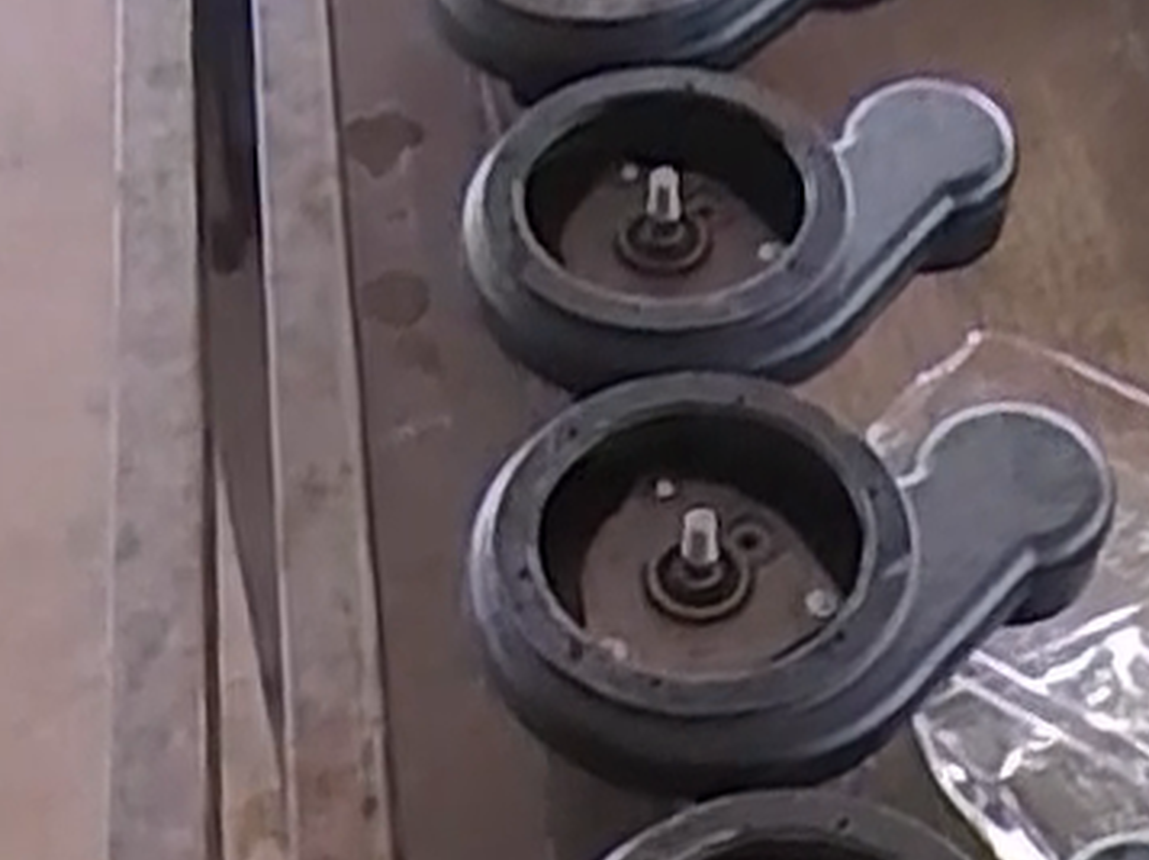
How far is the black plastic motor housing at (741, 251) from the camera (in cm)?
59.8
